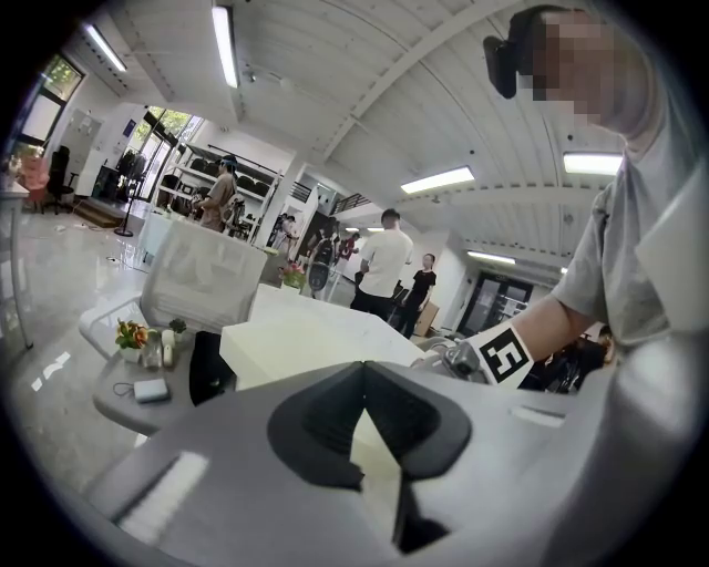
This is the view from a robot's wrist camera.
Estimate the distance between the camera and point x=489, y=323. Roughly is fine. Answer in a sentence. The camera depth at point x=489, y=323 is 425 centimetres.
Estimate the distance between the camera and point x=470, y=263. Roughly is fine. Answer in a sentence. The camera depth at point x=470, y=263 is 441 centimetres.
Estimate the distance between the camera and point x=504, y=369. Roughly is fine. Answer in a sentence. The camera depth at point x=504, y=369 is 15 centimetres.
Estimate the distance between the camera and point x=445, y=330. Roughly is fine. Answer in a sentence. The camera depth at point x=445, y=330 is 457 centimetres.
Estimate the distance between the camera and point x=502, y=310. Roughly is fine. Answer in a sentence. The camera depth at point x=502, y=310 is 406 centimetres.
